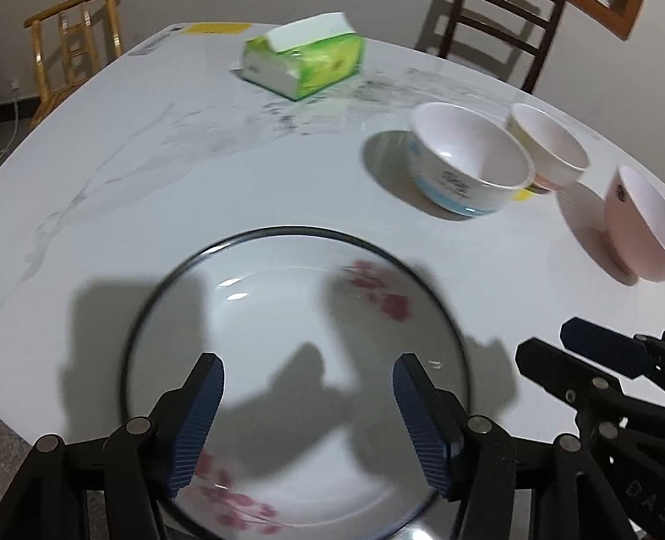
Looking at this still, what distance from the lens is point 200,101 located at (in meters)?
0.334

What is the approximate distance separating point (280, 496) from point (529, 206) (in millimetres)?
347

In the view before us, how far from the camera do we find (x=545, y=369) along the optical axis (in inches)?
4.61

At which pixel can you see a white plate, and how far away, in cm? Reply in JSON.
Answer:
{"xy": [288, 296], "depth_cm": 20.1}

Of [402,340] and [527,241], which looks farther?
[527,241]

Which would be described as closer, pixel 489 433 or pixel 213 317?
pixel 489 433

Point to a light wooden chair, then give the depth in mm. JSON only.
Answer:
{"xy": [77, 41], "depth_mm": 774}

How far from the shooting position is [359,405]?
0.181 metres

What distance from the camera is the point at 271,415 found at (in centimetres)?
17.3

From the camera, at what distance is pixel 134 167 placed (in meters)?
0.266

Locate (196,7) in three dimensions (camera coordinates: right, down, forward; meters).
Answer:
(-0.466, -0.954, 0.849)

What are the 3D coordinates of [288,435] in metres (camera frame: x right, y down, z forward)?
(-0.023, 0.092, 0.168)

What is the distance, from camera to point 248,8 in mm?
865

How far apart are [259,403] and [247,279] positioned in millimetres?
73

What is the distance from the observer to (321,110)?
34.4cm

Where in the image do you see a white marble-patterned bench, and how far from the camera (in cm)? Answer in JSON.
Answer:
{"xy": [104, 166], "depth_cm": 26.4}

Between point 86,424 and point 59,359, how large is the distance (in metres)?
0.053

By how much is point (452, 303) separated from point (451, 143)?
0.541 ft

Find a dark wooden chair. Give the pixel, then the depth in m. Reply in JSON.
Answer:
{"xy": [500, 20], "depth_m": 0.782}

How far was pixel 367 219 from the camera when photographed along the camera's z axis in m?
0.265
